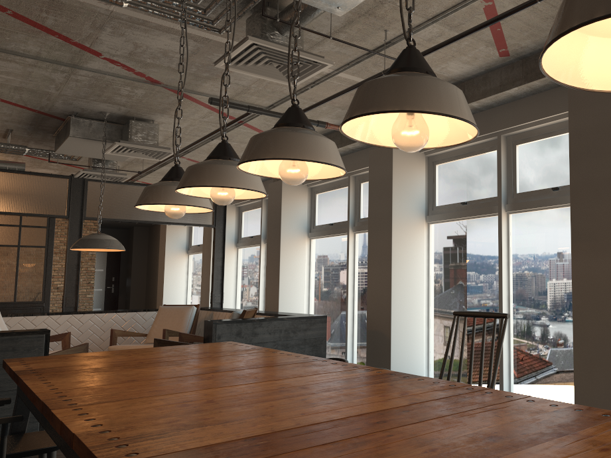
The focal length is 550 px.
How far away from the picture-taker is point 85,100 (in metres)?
6.78

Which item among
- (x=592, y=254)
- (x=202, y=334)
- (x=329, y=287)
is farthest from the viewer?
(x=202, y=334)

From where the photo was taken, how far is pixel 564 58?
3.22ft

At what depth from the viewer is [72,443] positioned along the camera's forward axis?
5.46 feet

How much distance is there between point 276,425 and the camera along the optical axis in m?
1.56

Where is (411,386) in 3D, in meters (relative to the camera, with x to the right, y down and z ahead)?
(0.38, 0.57, 1.99)

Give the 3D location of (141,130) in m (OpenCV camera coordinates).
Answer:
(-1.79, -1.13, 7.28)

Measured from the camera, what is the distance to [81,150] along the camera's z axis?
321 inches

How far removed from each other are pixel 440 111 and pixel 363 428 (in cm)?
83

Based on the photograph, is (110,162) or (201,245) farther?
(201,245)

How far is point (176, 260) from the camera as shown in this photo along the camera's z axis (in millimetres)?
13470

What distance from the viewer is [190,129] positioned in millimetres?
7689

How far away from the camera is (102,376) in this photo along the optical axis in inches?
105

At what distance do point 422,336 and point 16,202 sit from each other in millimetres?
5994

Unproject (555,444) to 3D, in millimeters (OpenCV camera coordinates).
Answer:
(553, 496, 1156)

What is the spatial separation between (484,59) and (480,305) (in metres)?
2.40

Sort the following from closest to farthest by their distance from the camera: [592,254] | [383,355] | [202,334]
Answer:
[592,254] < [383,355] < [202,334]

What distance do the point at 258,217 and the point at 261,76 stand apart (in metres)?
6.14

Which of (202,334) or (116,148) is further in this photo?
(202,334)

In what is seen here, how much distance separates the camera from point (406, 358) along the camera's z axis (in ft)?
19.2

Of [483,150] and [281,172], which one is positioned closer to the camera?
[281,172]

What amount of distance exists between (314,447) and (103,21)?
4204mm

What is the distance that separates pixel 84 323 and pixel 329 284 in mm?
3143
